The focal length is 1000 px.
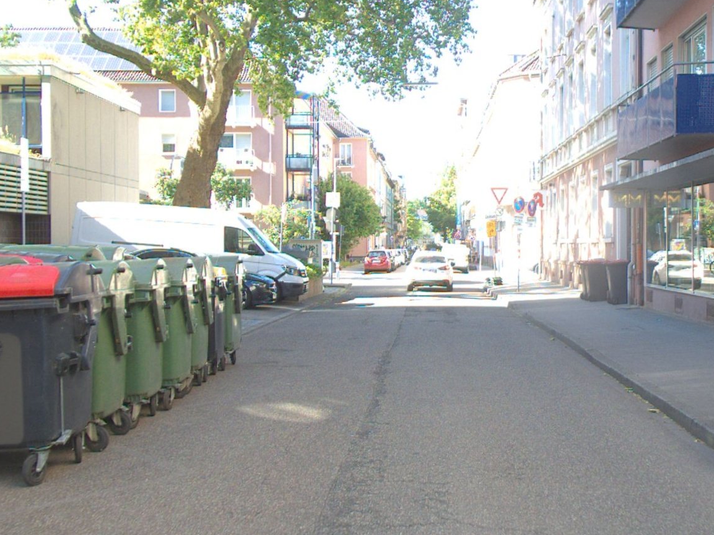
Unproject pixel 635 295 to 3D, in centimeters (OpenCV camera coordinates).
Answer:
(681, 67, 2395)

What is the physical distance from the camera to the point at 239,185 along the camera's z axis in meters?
60.0

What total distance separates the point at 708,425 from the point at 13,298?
5543 mm

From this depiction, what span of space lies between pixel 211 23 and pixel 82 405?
23161 mm

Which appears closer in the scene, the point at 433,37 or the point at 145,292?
the point at 145,292

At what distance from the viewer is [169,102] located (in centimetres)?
6920

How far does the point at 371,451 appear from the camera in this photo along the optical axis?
775 centimetres

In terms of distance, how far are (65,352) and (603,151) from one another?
23.7m

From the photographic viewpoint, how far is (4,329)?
6.92 metres

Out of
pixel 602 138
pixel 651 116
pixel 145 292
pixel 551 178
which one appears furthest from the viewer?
pixel 551 178

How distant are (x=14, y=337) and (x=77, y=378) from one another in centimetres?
55

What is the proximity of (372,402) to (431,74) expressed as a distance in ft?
100

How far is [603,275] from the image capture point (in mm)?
26565

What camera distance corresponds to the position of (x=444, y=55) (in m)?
38.2

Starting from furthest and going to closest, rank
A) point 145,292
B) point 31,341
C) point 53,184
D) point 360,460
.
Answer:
point 53,184 → point 145,292 → point 360,460 → point 31,341

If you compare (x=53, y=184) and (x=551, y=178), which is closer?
(x=53, y=184)

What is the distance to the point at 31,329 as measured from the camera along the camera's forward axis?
6.95 metres

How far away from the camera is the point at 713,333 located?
15.6m

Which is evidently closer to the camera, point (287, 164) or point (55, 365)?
point (55, 365)

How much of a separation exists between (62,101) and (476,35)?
580 inches

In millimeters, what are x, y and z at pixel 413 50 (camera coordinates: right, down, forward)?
(1970, -7172, 34513)

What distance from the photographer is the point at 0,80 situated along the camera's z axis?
3428 cm

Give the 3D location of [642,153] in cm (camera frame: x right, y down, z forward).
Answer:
(576, -220, 1974)
